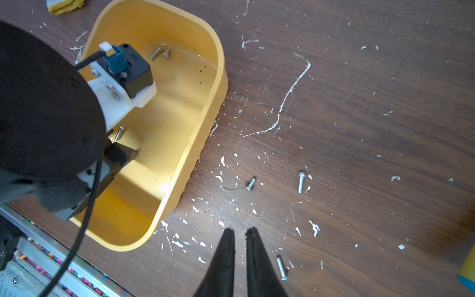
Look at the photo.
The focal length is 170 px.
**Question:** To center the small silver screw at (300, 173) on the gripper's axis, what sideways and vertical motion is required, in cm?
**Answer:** Move the gripper 7.6 centimetres to the right and 3.2 centimetres down.

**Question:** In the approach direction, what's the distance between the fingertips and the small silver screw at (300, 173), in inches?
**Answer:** Roughly 4.2 inches.

